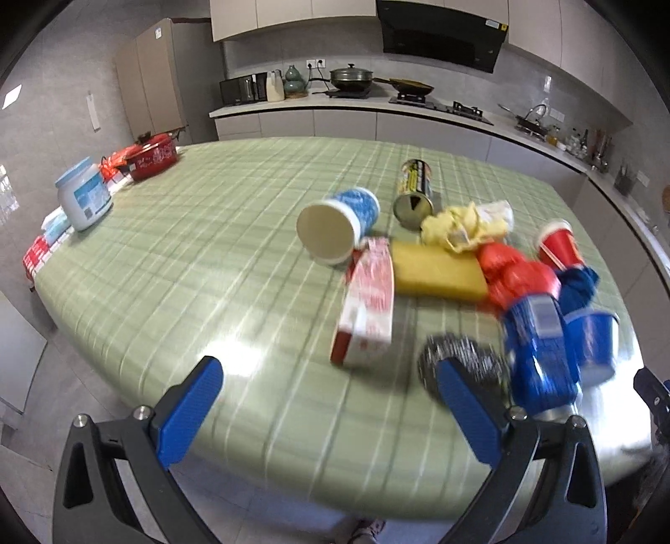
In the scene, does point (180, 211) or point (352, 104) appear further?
point (352, 104)

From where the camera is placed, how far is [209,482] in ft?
2.251

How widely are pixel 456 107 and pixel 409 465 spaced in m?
2.058

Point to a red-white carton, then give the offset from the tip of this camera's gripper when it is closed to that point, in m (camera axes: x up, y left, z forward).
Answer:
[369,301], offset (0.022, -0.030, 0.050)

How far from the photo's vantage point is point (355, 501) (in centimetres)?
13.3

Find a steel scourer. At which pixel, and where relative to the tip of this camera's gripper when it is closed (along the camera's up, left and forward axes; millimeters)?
(462, 347), offset (-10, -97, 31)

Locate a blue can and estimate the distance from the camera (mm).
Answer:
[539, 350], 135 mm

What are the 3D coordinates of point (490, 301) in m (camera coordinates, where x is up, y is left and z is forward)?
(-0.017, -0.170, 0.227)

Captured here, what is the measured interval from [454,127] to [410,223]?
1.480 meters

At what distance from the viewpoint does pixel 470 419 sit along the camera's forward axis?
0.246 feet

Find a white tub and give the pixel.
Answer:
[83, 196]

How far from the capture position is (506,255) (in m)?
0.216

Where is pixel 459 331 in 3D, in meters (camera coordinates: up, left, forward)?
(-0.044, -0.125, 0.216)

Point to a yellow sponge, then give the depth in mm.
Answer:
(438, 272), 233 mm

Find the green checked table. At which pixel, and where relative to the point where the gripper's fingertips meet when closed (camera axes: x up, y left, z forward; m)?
(188, 268), offset (0.055, 0.168, 0.148)

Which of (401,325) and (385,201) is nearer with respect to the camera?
(401,325)

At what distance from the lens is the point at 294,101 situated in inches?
58.98

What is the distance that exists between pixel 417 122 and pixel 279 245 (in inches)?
60.95

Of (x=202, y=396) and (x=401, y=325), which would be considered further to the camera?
(x=401, y=325)

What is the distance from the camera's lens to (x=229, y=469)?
0.157m

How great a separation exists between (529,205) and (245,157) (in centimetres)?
62.8

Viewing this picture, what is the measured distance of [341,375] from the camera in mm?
191

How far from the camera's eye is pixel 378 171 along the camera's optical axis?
0.438 metres
